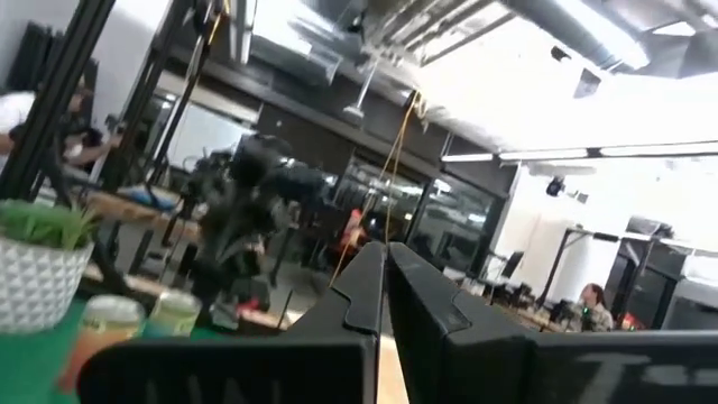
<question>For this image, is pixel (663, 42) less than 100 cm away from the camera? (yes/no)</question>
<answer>No.</answer>
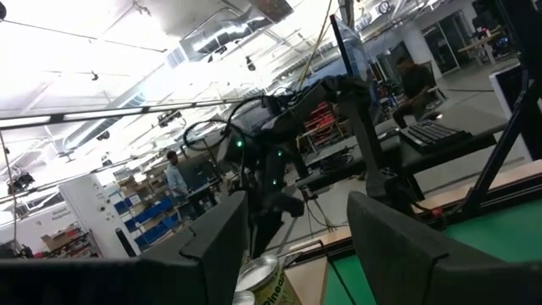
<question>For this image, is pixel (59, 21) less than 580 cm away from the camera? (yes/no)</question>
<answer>Yes.</answer>
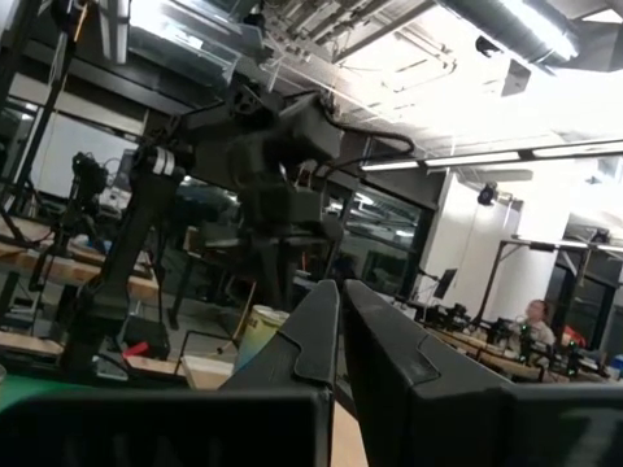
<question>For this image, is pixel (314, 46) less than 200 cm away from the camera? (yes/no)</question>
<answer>No.</answer>
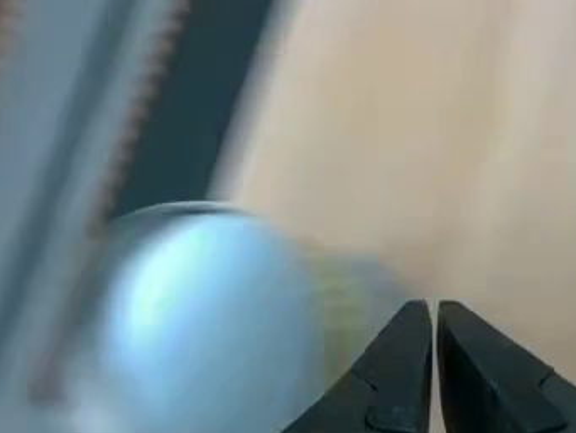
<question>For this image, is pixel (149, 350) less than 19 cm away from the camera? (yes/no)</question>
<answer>Yes.</answer>
